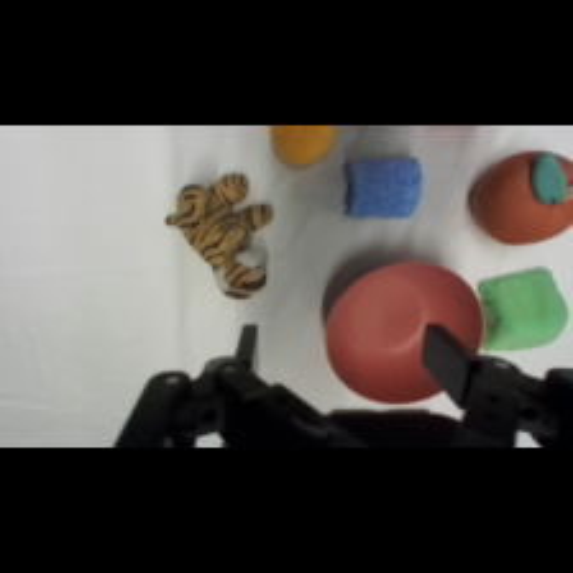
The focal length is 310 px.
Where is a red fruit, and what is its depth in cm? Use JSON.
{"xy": [520, 198], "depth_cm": 30.1}
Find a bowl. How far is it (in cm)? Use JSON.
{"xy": [400, 331], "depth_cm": 41.1}
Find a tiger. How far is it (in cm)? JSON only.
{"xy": [223, 234], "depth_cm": 31.3}
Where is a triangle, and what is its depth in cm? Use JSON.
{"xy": [523, 310], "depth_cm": 36.1}
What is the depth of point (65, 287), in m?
0.403
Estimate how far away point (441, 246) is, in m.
0.379
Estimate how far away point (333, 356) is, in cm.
37.1
